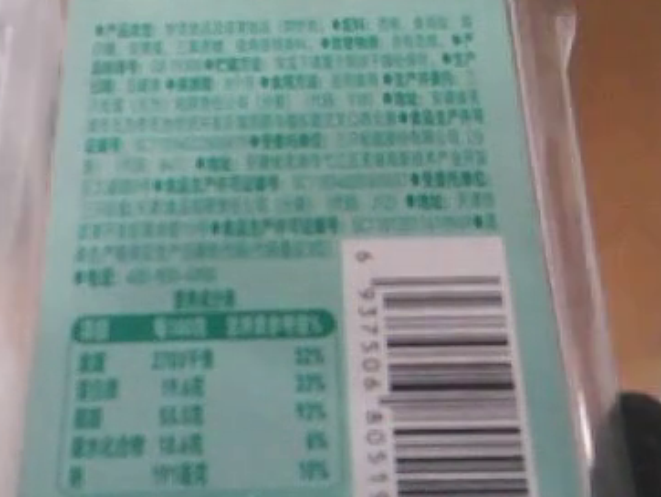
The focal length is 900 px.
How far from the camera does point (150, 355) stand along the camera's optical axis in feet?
0.285

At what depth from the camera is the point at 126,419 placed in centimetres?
8.5

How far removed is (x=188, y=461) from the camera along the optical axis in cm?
8.4

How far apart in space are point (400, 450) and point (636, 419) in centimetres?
4.0

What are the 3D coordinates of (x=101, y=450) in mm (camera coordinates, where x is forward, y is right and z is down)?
(83, -21, 19)

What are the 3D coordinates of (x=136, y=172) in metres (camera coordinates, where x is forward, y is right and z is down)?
(0.094, -0.021, -0.008)

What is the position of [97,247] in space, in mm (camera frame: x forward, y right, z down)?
(90, -24, 0)

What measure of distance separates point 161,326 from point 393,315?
0.023 m

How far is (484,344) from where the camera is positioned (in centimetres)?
9.0

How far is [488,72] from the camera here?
0.101m

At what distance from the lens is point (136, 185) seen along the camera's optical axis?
9.3 centimetres

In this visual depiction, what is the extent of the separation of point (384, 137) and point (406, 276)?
0.016 m

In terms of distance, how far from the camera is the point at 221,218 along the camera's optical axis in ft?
0.303

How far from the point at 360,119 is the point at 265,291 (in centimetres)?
2.2

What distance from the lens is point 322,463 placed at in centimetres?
8.5

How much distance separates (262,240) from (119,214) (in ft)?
0.049

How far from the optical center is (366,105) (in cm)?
9.8
